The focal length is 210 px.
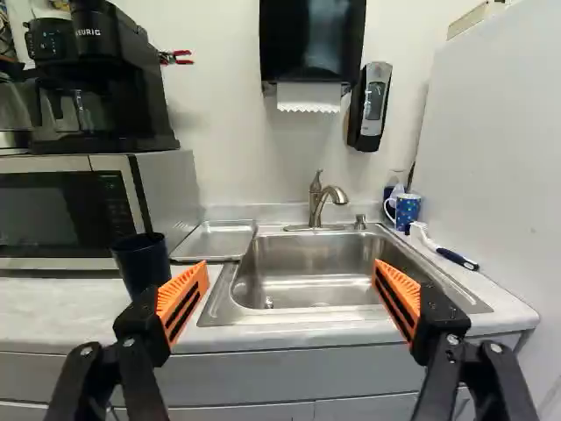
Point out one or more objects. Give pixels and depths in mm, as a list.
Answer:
- blue dotted mug [405,210]: 818 mm
- steel sink [311,267]: 873 mm
- shallow metal tray [217,242]: 766 mm
- dark cup [142,263]: 377 mm
- towel dispenser [311,39]: 572 mm
- brush [451,256]: 631 mm

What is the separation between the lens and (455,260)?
2.036 feet

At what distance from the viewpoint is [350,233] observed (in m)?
0.85

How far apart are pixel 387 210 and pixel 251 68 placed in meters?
0.78

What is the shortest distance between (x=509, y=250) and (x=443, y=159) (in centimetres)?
36.3

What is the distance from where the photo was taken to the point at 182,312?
0.14 meters

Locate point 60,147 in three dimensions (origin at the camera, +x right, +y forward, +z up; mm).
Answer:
(-521, 463, 165)

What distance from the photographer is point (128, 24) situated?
492mm

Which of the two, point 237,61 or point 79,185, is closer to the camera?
point 79,185

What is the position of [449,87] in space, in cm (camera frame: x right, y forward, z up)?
(53.3, 67.7, 43.9)

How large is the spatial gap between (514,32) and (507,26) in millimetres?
34

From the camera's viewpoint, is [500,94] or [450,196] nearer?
[500,94]

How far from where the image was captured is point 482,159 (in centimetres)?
56.5

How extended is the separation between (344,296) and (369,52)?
922 mm

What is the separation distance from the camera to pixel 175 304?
131 millimetres

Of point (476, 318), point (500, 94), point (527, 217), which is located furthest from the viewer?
point (500, 94)

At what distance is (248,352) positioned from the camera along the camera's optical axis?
41.1cm

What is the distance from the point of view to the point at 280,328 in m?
0.42
